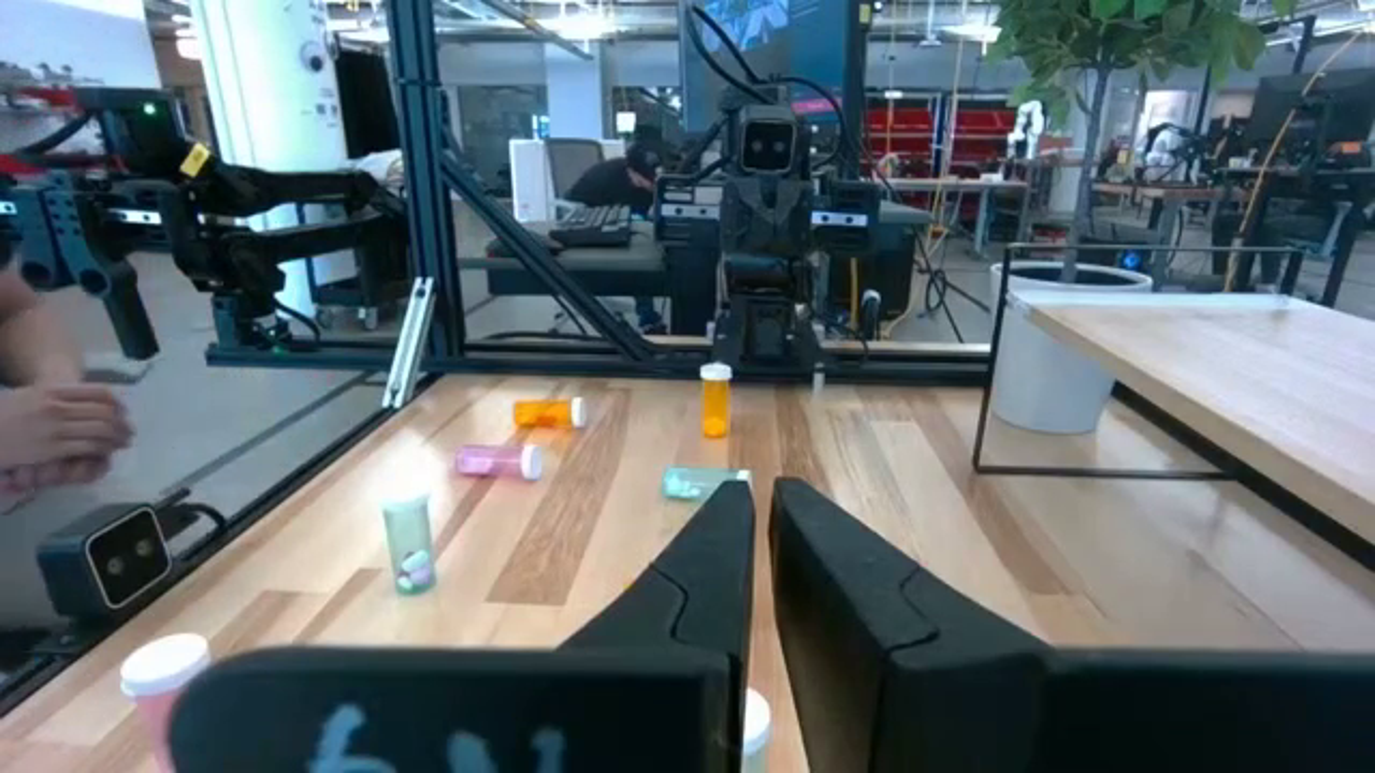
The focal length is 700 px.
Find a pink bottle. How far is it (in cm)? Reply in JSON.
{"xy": [484, 460], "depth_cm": 50.6}
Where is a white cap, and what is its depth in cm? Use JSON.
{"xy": [164, 664], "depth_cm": 27.8}
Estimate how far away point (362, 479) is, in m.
0.49
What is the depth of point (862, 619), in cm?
6.3
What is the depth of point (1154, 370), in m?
0.37
